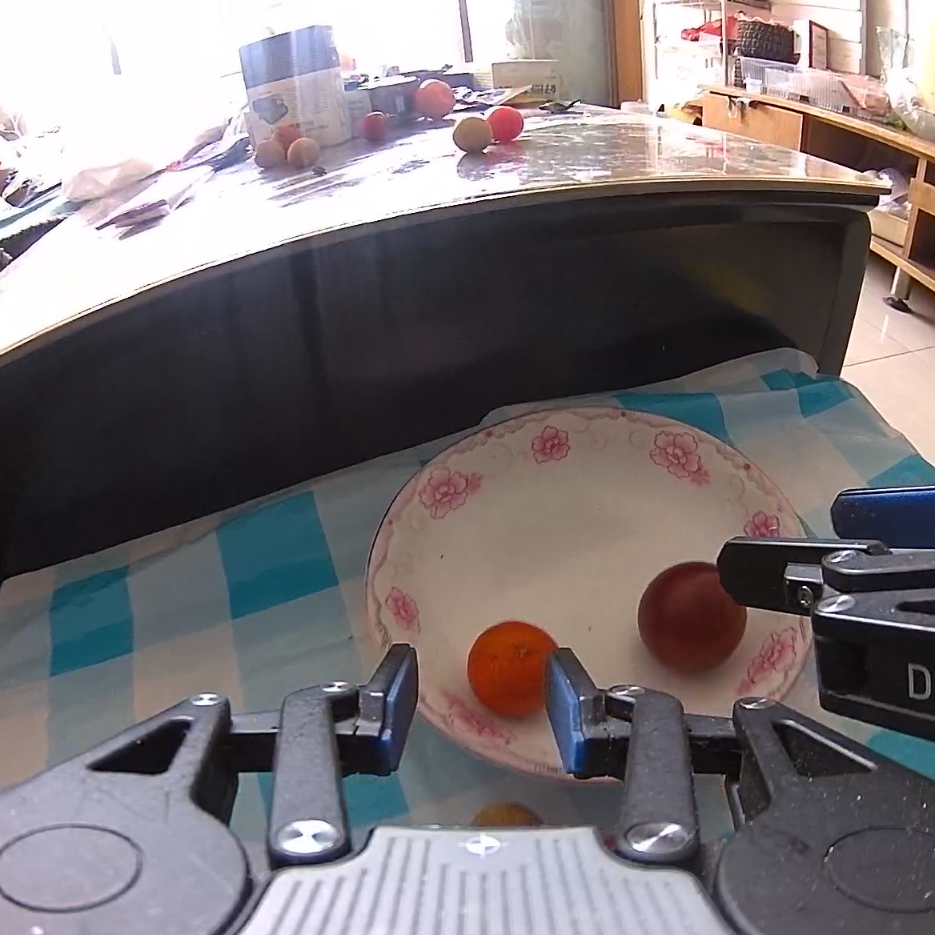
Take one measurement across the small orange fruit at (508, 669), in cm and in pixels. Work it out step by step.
Real size: about 3.5 cm
Edge pixels: (498, 715), (519, 621)
Size in the image = sqrt((519 - 498)^2 + (715 - 621)^2) = 96 px
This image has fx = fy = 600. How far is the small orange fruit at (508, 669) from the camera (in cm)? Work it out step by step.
Depth = focal length * real size / size in the image = 600 * 3.5 / 96 = 21.9 cm
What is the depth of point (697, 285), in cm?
29.9
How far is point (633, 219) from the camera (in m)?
0.253
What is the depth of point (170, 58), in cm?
163.9
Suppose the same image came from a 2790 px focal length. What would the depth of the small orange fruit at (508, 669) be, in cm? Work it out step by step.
Depth = focal length * real size / size in the image = 2790 * 3.5 / 96 = 101.7 cm
